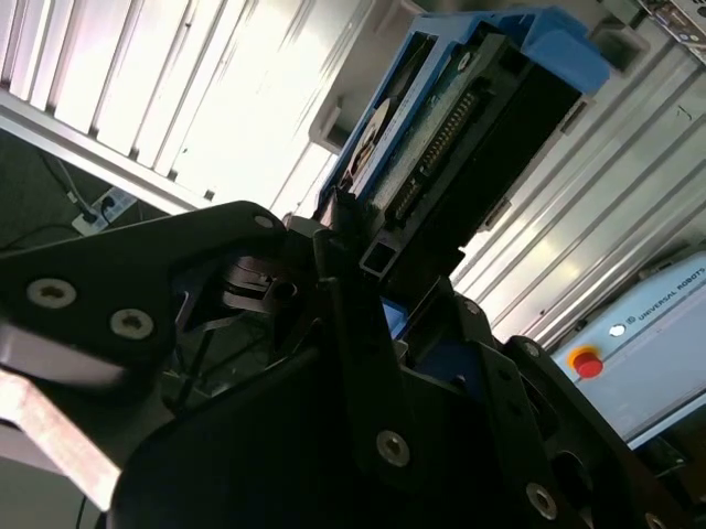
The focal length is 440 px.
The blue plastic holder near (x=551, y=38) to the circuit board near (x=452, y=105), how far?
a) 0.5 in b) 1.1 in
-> b) 1.1 in
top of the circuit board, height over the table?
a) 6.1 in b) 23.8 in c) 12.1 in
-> c) 12.1 in
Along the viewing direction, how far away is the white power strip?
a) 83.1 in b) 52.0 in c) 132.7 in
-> b) 52.0 in
